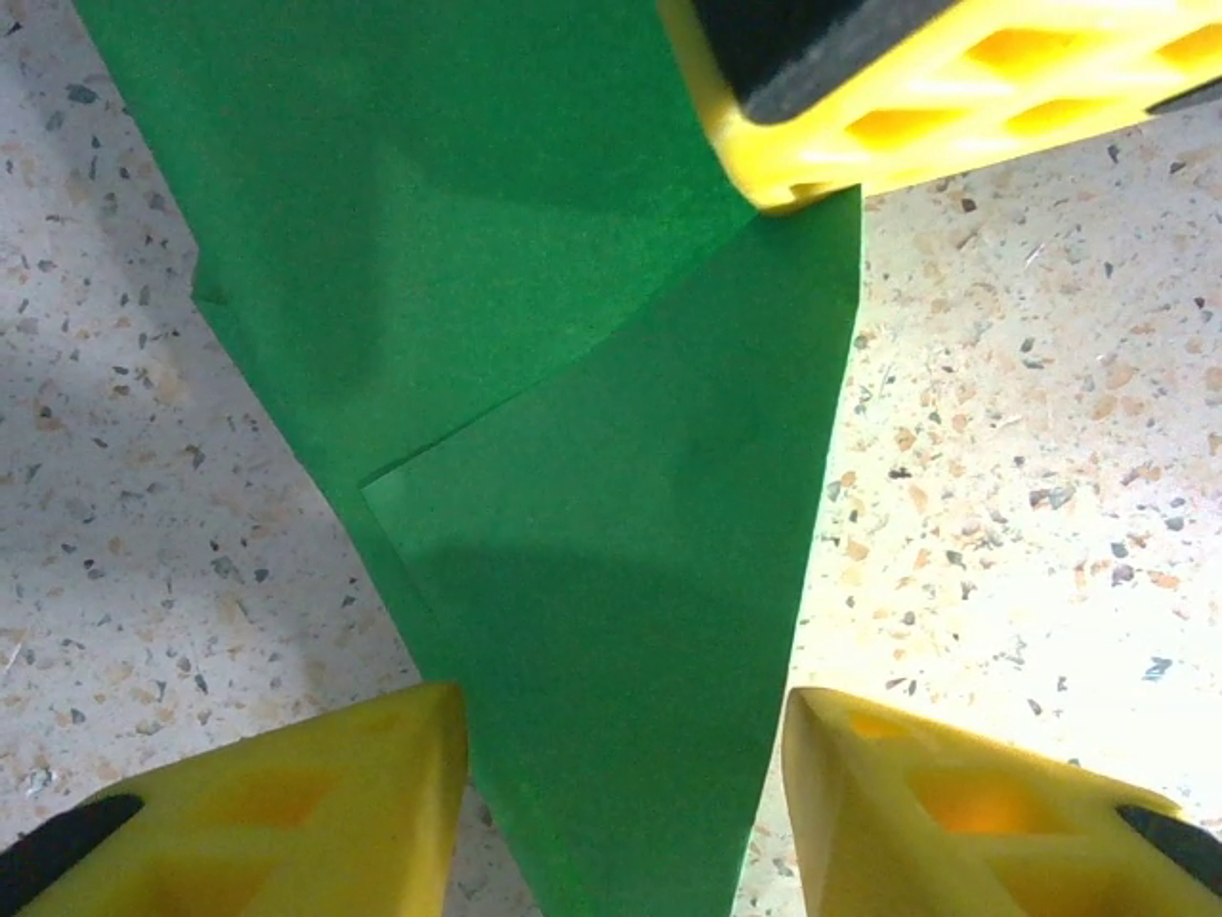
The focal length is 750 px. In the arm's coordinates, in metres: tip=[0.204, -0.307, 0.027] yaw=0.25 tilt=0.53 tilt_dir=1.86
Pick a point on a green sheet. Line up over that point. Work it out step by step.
Green sheet: pixel (548, 367)
Where the gripper would land: (624, 701)
Offset right in the picture ≈ -0.010 m
Offset up in the picture ≈ 0.048 m
Picture right, in the arm's axes = (cos(yaw), sin(yaw)) = (cos(0.25), sin(0.25)) = (0.969, 0.247)
Picture up, in the arm's axes = (-sin(yaw), cos(yaw)) = (-0.247, 0.969)
Move = offset right * picture right + offset up * picture up = -0.010 * (0.969, 0.247) + 0.048 * (-0.247, 0.969) = (-0.022, 0.044) m
Target = tip + move = (0.204, -0.307) + (-0.022, 0.044) = (0.182, -0.263) m
Length of the move = sqrt((-0.022)^2 + 0.044^2) = 0.049 m
Already lined up (within 0.02 m)? 0.049 >= 0.02, so no
